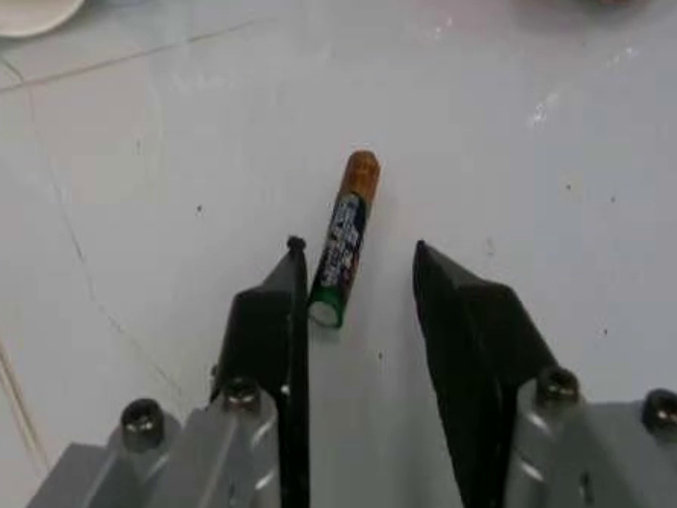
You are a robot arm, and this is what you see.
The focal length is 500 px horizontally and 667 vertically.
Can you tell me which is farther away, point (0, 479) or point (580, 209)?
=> point (580, 209)
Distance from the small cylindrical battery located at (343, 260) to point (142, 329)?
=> 5.7cm
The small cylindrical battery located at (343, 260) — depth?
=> 13.3cm
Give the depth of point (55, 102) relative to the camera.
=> 18.9cm
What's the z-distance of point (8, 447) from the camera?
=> 11.8cm
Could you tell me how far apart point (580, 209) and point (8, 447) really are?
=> 16.2cm
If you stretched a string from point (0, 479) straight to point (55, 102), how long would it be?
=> 11.8cm
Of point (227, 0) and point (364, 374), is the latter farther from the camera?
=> no
